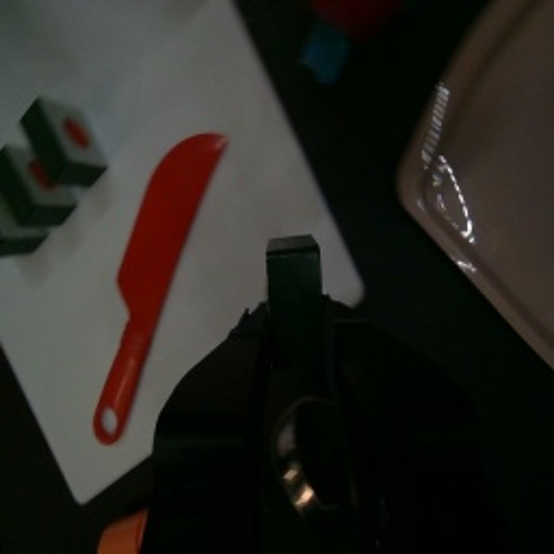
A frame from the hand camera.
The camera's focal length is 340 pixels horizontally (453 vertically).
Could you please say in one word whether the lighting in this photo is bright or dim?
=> Dim
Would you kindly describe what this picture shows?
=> A red knife and some green and white blocks with red spots lie on a white board on a dark surface, with a dark gripper in front and a pale, shiny object at the right.
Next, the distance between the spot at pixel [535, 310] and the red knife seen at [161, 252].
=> Approximately 0.241 m
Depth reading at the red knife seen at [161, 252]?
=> Approximately 0.239 m
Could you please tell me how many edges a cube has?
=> Twelve edges
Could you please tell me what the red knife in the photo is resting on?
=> A white board
